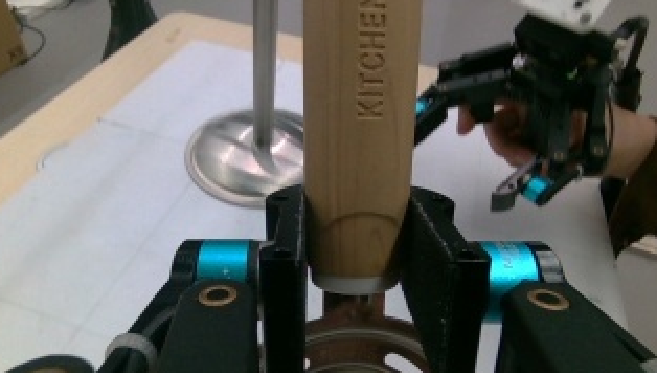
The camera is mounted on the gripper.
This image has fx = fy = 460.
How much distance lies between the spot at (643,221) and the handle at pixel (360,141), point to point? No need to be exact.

approx. 0.41 m

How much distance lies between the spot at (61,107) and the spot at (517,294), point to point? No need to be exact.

approx. 0.54 m

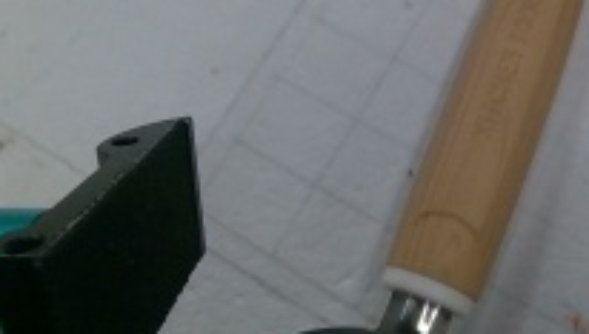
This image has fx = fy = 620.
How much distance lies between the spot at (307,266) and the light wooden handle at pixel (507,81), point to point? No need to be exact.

approx. 0.06 m

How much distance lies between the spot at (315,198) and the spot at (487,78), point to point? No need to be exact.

approx. 0.05 m

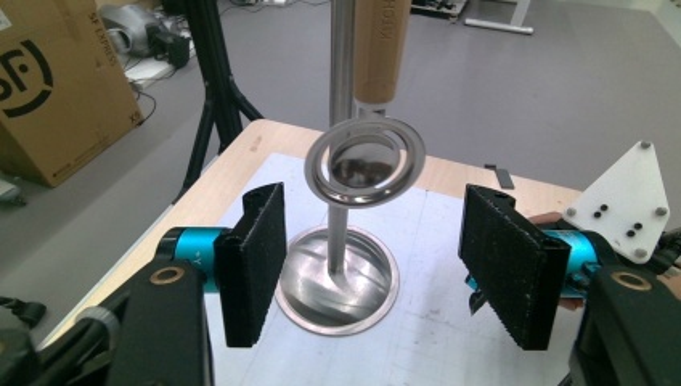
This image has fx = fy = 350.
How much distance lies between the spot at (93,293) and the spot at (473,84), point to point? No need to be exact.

approx. 2.07 m

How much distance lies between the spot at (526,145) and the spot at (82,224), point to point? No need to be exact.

approx. 1.87 m

